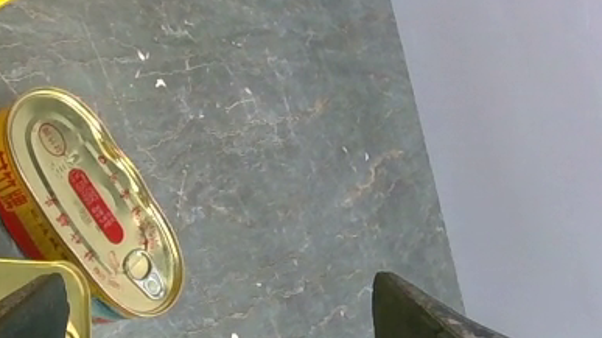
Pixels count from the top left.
[request] Is the rectangular tin at (72, 200) more than 14 cm wide?
(A) Yes
(B) No
[reply] (B) No
[request] Right or left? Which way must the rectangular tin at (72, 200) be moved for it to appear horizontally centred in the photo?
(A) left
(B) right
[reply] (B) right
